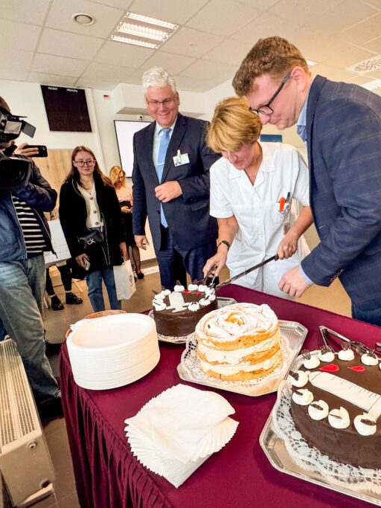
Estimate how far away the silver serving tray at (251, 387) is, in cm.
81.8
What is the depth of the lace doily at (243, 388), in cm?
80.1
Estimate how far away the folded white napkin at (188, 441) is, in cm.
62.2
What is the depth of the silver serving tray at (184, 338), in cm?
102.9
